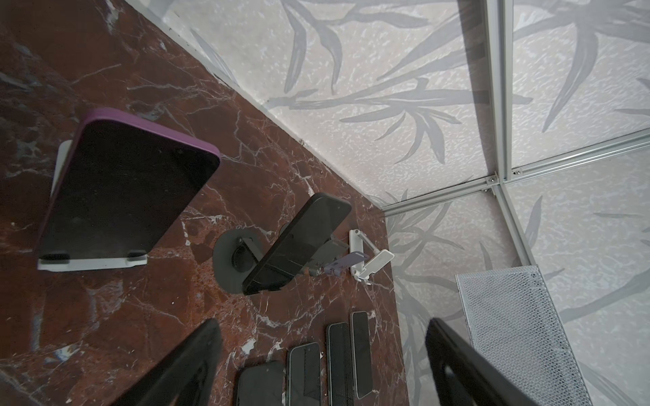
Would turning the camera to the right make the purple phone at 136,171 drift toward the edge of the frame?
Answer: yes
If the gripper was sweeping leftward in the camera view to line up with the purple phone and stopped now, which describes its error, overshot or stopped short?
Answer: stopped short
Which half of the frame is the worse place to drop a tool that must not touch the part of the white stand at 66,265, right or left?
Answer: left
